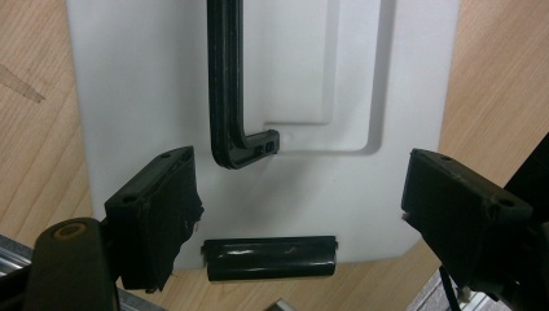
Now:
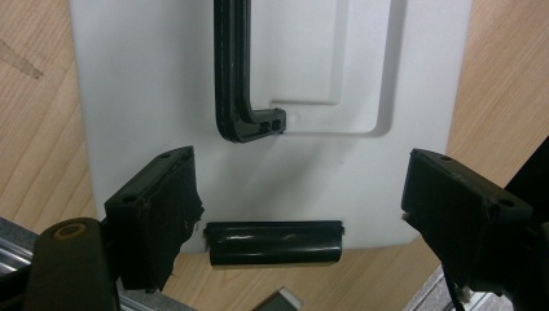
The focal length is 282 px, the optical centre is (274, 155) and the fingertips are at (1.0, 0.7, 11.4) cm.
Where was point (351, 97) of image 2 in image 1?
[342, 116]
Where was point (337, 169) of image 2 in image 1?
[330, 186]
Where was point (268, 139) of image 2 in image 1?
[262, 160]
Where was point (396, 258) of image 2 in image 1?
[390, 270]
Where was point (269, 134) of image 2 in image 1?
[262, 156]
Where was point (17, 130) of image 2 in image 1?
[19, 152]
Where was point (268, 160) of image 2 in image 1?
[263, 179]
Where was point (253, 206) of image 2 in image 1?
[250, 223]
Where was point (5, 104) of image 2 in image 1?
[8, 127]
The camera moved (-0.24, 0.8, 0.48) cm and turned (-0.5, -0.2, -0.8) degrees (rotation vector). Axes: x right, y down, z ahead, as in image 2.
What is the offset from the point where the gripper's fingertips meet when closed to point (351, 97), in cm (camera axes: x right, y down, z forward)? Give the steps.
In image 1: (342, 116)
Lens distortion: small
Without the rotation = (342, 116) rotated by (0.5, 0.2, 0.8) degrees = (344, 114)
Parallax in y = 114 − 97 = 17 px
Pixels from centre = 114 − 155 = -41 px
Depth = (focal length × move down − pixels from centre × move ahead) ÷ parallax = (282 × 0.8 − (-41) × 0.48) ÷ 17 = (225.6 − (-19.68)) ÷ 17 = 245.28 ÷ 17 = 14.4 cm
Right of the camera = (x − centre x) × depth ÷ focal length = (351 − 274) × 14.4 ÷ 282 = 3.9 cm
Down from the camera = (y − centre y) × depth ÷ focal length = (97 − 155) × 14.4 ÷ 282 = -3.0 cm
Offset = (right, down, depth) − fingertips = (3.9, -3.0, 14.4) − (1.0, 0.7, 11.4) = (2.9, -3.7, 3.0) cm
Would closing now pinch that exact spot? no
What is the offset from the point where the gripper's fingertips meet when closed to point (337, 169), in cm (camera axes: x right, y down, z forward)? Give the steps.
In image 1: (330, 186)
Lens distortion: small
Without the rotation = (330, 186) rotated by (0.5, 0.2, 0.8) degrees = (331, 184)
Parallax in y = 184 − 169 = 15 px
Pixels from centre = 184 − 155 = 29 px
Depth = (focal length × move down − pixels from centre × move ahead) ÷ parallax = (282 × 0.8 − 29 × 0.48) ÷ 15 = (225.6 − 13.92) ÷ 15 = 211.68 ÷ 15 = 14.1 cm
Right of the camera = (x − centre x) × depth ÷ focal length = (337 − 274) × 14.1 ÷ 282 = 3.1 cm
Down from the camera = (y − centre y) × depth ÷ focal length = (169 − 155) × 14.1 ÷ 282 = 0.7 cm
Offset = (right, down, depth) − fingertips = (3.1, 0.7, 14.1) − (1.0, 0.7, 11.4) = (2.1, 0.0, 2.7) cm
Would closing now pinch that exact spot? no
